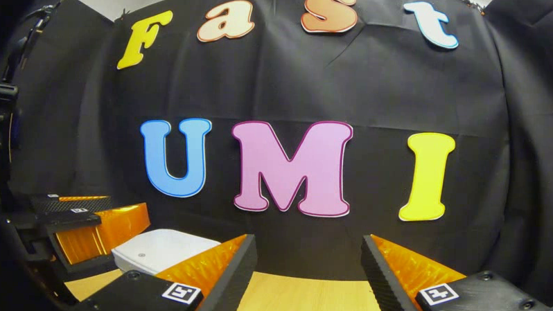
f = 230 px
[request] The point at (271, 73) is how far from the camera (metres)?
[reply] It's 0.644 metres away.
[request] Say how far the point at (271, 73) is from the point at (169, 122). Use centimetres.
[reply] ~40.6 centimetres
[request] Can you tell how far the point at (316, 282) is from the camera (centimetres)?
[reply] Roughly 66.2 centimetres from the viewpoint.
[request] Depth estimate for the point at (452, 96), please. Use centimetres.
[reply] Looks like 51.2 centimetres.
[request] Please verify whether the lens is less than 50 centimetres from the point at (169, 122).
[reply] No.
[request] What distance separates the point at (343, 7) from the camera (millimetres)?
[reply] About 630 millimetres.
